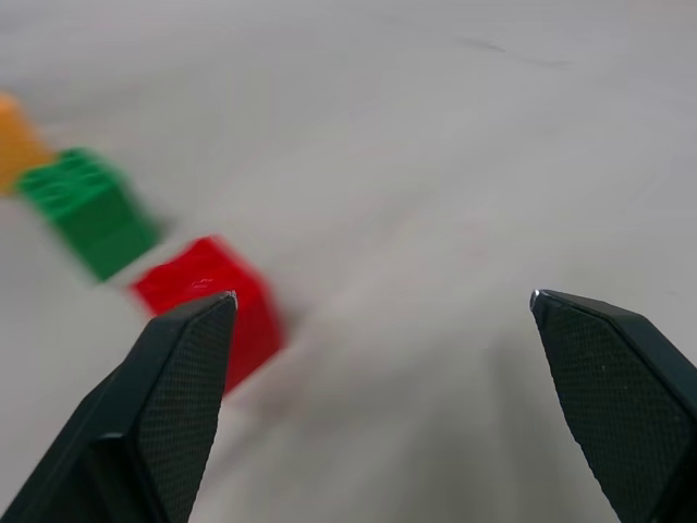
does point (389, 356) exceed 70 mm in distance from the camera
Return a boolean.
true

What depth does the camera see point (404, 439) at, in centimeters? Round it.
11 cm

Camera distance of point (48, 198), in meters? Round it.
0.15 m

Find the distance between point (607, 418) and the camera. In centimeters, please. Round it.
7 cm

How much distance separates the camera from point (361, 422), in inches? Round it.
5 in

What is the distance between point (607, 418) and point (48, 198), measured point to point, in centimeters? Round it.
18 cm

